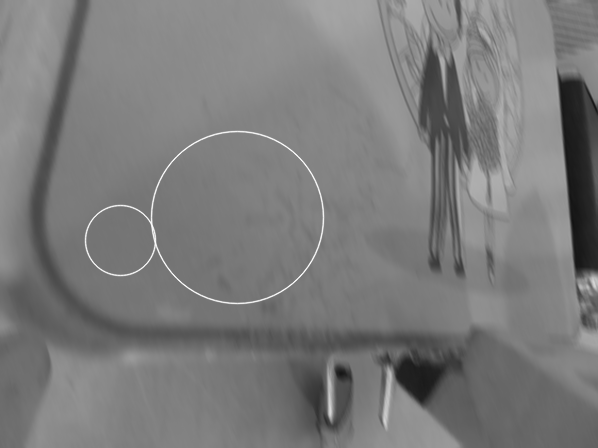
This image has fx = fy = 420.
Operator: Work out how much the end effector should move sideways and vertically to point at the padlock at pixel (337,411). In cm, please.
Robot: Correction is 3.7 centimetres to the right and 9.2 centimetres down.
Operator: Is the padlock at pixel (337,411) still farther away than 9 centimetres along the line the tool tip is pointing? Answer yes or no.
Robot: no
